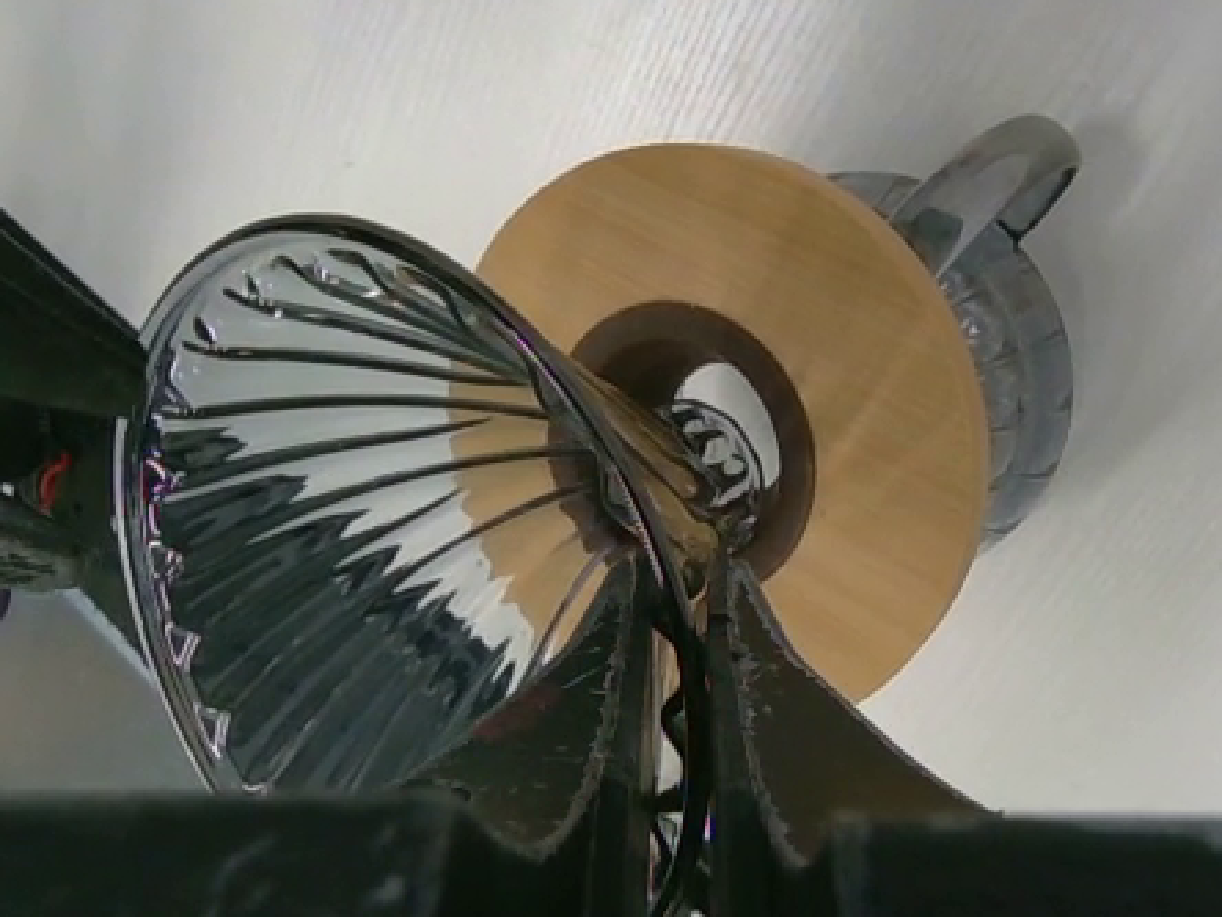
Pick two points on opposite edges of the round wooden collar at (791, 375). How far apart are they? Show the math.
True size ≈ 10.4 cm
Edge pixels: (606, 156), (961, 577)
Apparent size = sqrt((961 - 606)^2 + (577 - 156)^2) = 551 px
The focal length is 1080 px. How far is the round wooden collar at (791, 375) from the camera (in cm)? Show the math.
Depth = focal length * true size / apparent size = 1080 * 10.4 / 551 = 20.4 cm
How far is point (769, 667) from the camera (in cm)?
10.2
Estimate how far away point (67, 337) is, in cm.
14.3
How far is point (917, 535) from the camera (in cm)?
19.5
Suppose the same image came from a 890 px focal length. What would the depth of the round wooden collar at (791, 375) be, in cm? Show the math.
Depth = focal length * true size / apparent size = 890 * 10.4 / 551 = 16.8 cm
